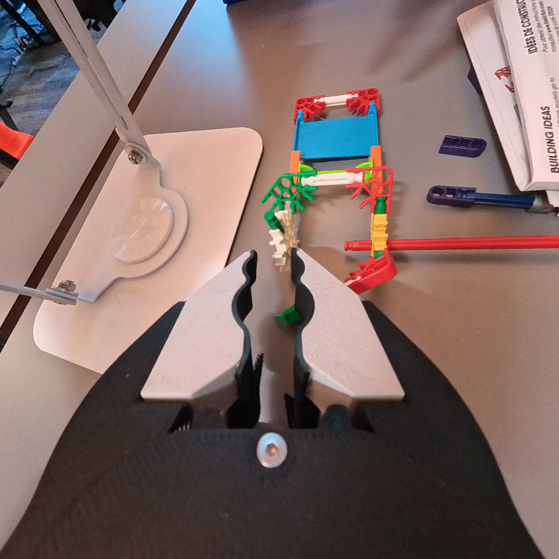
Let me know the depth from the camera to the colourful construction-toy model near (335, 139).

approx. 186 mm

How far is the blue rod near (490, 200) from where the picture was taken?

approx. 140 mm

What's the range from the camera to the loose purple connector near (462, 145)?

approx. 161 mm

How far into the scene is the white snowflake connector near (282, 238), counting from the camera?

approx. 139 mm

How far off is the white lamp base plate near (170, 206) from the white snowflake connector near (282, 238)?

approx. 121 mm

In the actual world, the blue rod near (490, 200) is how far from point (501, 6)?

approx. 134 mm

